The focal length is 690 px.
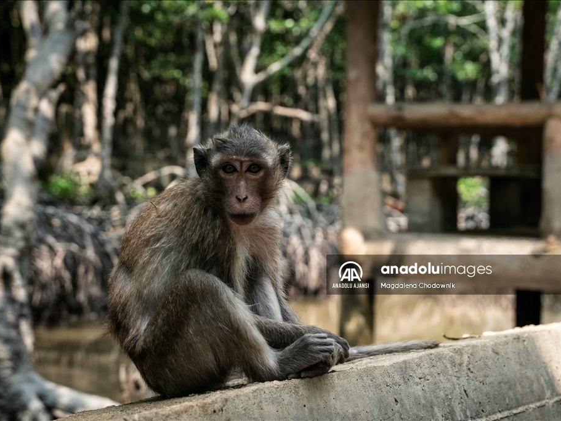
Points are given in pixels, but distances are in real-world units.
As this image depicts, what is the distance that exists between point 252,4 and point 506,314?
8.81 m

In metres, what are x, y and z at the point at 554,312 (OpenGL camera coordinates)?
(5.46, -2.02, -13.71)

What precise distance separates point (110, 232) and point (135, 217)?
860cm

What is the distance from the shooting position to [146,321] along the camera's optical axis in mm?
2956

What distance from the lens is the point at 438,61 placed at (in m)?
28.9

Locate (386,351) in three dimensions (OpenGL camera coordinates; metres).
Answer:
(0.55, -0.74, -3.59)

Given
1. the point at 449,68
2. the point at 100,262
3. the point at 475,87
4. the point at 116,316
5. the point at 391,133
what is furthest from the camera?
the point at 475,87

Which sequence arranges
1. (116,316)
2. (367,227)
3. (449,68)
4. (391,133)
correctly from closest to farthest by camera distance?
(116,316) → (367,227) → (391,133) → (449,68)

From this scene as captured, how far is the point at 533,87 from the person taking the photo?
9852mm

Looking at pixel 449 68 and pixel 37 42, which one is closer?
pixel 37 42

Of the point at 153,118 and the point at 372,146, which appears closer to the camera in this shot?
the point at 372,146

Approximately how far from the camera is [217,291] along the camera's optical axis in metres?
2.72

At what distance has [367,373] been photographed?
3087 mm

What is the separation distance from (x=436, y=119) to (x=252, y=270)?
470 centimetres

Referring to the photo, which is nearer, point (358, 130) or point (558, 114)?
point (558, 114)

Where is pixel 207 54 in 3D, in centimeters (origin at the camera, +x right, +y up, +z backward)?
(-220, 473, -2085)

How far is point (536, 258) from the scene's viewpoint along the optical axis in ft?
22.0

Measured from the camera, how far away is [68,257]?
1061 cm

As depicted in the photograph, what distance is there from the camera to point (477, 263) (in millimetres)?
7079

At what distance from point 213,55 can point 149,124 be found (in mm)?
4590

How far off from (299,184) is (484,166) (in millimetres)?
11718

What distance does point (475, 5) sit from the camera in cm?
2248

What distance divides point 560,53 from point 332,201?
10.5 m
